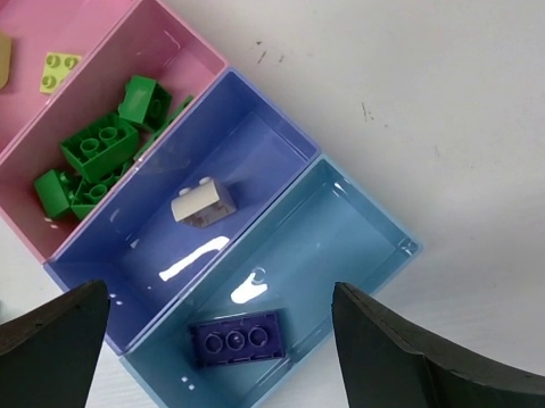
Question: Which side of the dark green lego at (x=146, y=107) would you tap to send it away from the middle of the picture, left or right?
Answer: Right

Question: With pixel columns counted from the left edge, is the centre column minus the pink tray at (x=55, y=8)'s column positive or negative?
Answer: Positive

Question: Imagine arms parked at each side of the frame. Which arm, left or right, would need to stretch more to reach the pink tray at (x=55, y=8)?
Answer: Right

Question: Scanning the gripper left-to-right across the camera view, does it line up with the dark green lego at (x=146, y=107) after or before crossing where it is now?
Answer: Before

